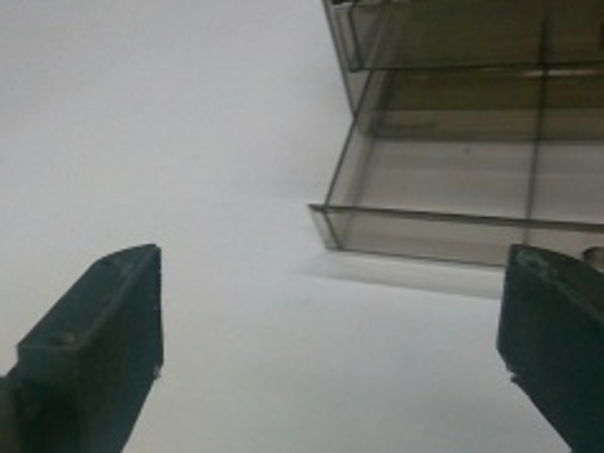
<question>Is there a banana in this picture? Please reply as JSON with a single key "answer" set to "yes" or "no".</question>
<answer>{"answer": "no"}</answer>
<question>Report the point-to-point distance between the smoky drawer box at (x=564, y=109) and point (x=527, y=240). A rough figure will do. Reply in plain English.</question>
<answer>I get 89mm.</answer>
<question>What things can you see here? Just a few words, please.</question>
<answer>Smoky see-through drawer unit, white surface, two dark gripper fingers</answer>
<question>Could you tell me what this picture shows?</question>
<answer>A slightly blurry view from a gripper with two dark fingers, looking at a see-through, smoky-tinted drawer unit on a plain white surface.</answer>
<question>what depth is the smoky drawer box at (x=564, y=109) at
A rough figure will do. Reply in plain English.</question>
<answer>I'd say 245mm.</answer>
